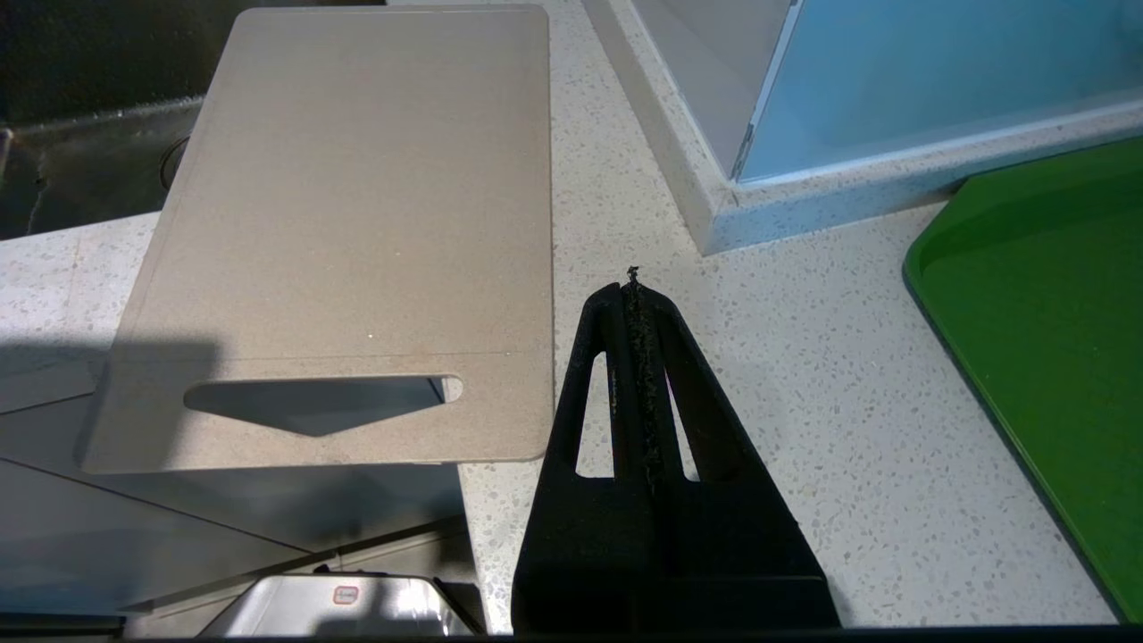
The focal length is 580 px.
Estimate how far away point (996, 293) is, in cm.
34.5
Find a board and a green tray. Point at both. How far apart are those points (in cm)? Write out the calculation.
Board: at (357, 206), depth ≈ 37.7 cm
Green tray: at (1046, 329), depth ≈ 33.3 cm
Gap in the image plane ≈ 42.5 cm
Depth gap = 37.7 - 33.3 = 4.4 cm
Straight-line distance = √(gap in the image plane² + depth gap²) = √(42.5² + 4.4²) = 42.7 cm
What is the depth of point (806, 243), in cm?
36.3
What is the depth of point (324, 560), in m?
1.07
